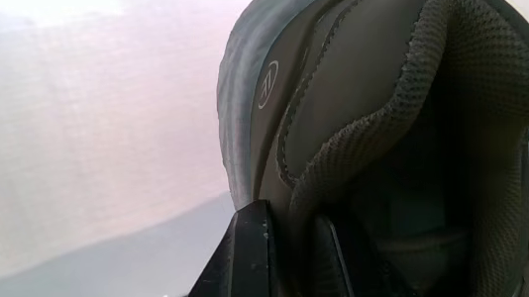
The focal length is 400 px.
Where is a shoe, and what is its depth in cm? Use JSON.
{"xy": [387, 99], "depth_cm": 6.4}
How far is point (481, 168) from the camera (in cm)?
8.0
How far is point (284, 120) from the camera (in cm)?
8.9
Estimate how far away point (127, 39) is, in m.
0.507
